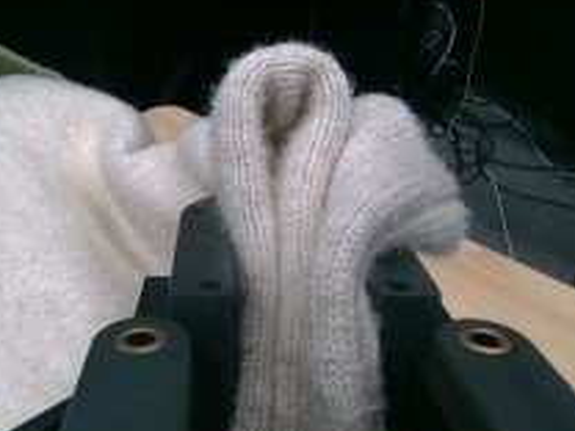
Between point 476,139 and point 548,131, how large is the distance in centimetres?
20.7

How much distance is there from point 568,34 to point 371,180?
1652 mm

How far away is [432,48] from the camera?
1.788 m

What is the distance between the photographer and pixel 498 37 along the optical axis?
5.915 feet

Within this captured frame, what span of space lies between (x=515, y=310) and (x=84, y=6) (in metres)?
1.172

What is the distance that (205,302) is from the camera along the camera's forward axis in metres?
0.079

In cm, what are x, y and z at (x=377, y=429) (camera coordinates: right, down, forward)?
(1.2, 2.8, 8.0)

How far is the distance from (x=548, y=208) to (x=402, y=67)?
54.2 cm

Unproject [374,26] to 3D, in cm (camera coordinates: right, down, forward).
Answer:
(20.6, -45.7, 148.6)

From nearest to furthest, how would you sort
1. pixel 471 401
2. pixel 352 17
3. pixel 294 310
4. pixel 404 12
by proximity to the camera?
pixel 471 401 < pixel 294 310 < pixel 352 17 < pixel 404 12

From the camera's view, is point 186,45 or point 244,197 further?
point 186,45

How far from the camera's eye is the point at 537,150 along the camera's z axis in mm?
1732

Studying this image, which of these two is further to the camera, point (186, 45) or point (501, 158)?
point (501, 158)

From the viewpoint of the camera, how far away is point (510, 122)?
1.844 metres

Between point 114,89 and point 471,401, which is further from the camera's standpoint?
point 114,89

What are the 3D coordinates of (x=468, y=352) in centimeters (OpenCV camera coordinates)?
(2.1, 1.6, 7.2)

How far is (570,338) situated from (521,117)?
159.9 centimetres

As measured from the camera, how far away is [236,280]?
0.279 feet

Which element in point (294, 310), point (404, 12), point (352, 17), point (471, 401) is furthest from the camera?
point (404, 12)

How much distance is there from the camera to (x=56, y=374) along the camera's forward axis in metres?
0.150

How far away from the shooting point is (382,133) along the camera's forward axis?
0.320 feet

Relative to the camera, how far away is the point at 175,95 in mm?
1490

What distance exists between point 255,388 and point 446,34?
1.831 m
